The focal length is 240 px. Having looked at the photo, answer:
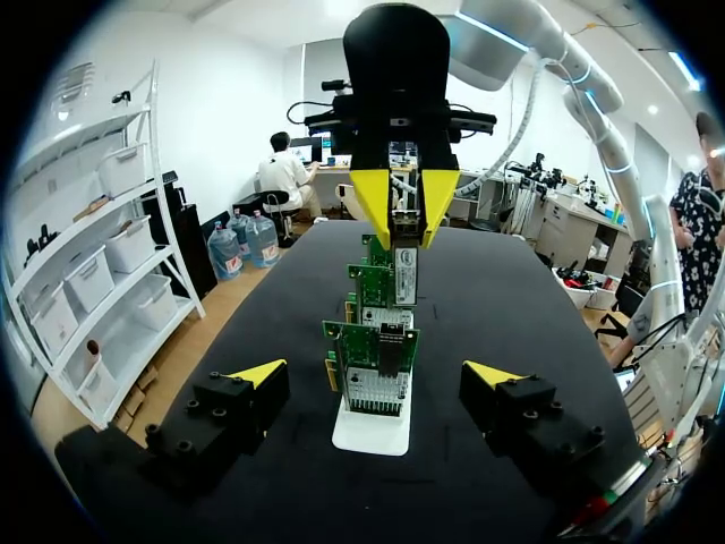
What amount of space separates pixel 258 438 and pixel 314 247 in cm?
55.9

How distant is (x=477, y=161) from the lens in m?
2.52

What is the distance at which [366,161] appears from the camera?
0.12 metres

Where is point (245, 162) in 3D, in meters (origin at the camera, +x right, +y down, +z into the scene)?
(-1.459, -1.304, 2.206)

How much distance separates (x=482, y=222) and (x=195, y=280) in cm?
251.0

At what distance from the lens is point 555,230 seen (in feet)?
5.09

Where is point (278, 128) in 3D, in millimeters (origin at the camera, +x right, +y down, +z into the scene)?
(-1295, -2018, 2597)

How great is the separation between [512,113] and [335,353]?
3.33 m

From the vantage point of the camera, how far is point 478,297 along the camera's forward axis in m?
0.42

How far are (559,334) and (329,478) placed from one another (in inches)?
16.55

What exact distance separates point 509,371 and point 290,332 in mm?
330

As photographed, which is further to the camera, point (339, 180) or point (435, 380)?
point (339, 180)

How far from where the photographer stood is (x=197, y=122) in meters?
1.38

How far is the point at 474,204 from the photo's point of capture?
2.54 metres

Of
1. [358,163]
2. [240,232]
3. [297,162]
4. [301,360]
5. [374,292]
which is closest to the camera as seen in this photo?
[358,163]

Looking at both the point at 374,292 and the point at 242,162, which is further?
the point at 242,162

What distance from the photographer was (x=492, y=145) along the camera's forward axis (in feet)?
7.77

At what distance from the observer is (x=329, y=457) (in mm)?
192

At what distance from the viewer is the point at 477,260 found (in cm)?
55.1

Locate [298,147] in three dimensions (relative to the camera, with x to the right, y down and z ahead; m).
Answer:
(-0.950, -1.639, 2.603)

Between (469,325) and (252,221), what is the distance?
1.96 meters

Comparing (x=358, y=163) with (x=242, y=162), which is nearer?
(x=358, y=163)

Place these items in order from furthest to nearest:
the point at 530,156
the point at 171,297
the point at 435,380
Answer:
the point at 530,156, the point at 171,297, the point at 435,380
